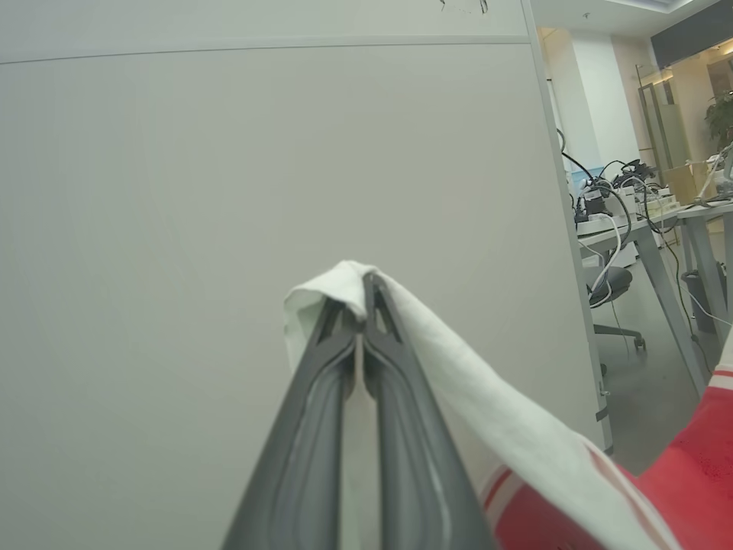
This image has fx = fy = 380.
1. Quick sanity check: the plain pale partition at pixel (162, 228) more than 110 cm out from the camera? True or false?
False.
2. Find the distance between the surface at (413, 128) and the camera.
Around 65.6 cm.
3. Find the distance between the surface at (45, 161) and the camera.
Looks like 44.6 cm.
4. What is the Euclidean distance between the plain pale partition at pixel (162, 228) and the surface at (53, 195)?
About 14.0 cm apart.
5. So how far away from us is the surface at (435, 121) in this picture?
Depth: 67.3 cm.
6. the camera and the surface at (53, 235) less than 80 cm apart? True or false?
True.
